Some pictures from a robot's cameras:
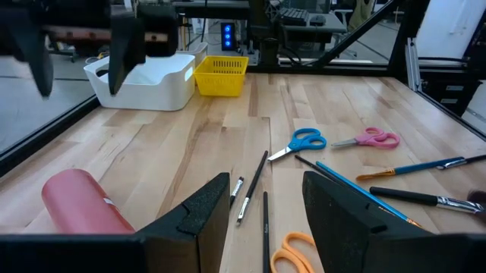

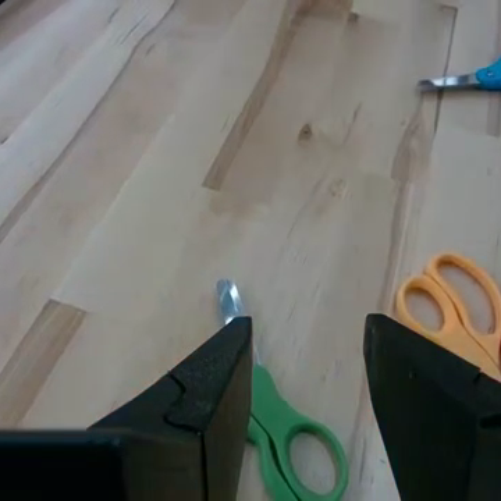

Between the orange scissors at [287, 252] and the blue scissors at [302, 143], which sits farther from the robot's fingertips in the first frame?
blue scissors
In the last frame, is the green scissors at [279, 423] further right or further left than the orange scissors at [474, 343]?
left
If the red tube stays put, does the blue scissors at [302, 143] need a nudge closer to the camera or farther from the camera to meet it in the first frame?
closer
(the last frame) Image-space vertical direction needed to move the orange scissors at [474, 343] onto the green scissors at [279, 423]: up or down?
down
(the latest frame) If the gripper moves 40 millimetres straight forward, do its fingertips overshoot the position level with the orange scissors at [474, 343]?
No
